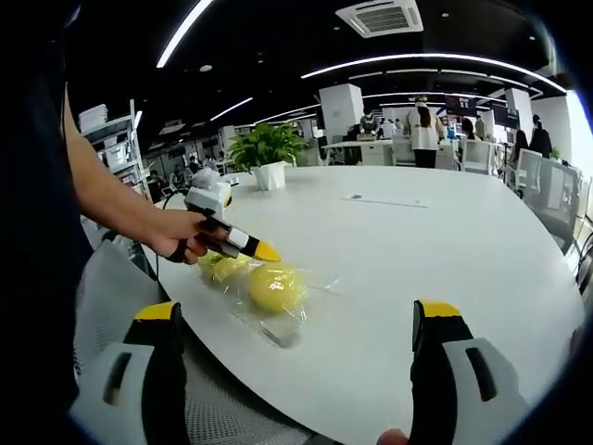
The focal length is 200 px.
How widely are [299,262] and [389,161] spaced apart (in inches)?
127.93

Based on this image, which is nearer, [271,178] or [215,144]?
[271,178]

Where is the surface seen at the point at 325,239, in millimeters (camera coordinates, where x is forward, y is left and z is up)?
(428, -61, -46)

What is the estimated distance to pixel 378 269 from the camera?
30.5cm

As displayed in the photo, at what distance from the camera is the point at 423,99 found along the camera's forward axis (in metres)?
1.838

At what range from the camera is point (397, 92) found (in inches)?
186.69

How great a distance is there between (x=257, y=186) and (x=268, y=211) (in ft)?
1.491

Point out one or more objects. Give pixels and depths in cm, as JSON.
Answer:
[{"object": "round yellow block", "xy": [275, 286], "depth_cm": 25.0}, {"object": "white worktop", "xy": [417, 250], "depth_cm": 32.2}]

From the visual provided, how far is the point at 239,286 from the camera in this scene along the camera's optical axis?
0.325m

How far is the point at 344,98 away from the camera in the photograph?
4.802m

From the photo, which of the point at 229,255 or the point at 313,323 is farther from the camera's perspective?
the point at 229,255

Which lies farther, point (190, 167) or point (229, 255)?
point (190, 167)

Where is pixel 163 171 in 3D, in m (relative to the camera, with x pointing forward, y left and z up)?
(4.906, 4.188, 1.487)

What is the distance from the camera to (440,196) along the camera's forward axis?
531 mm

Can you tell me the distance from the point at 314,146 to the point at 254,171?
16.650 feet

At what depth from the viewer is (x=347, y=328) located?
0.215 metres

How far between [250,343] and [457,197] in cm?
69.7

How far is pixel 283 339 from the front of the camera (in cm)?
21.6
